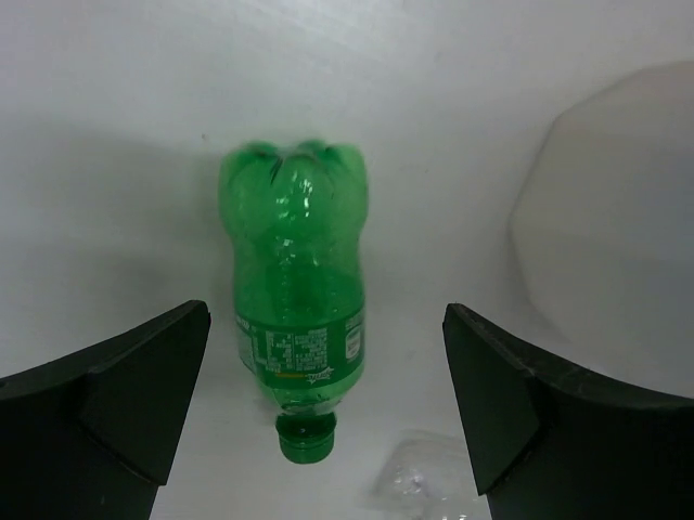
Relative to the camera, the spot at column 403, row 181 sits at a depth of 225mm.
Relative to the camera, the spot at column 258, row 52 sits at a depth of 187mm.
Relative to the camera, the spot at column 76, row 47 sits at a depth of 171mm.
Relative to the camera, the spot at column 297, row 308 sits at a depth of 172mm.
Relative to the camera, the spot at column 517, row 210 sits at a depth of 245mm.
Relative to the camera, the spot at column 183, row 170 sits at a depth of 198mm.
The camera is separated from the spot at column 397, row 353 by 266mm.
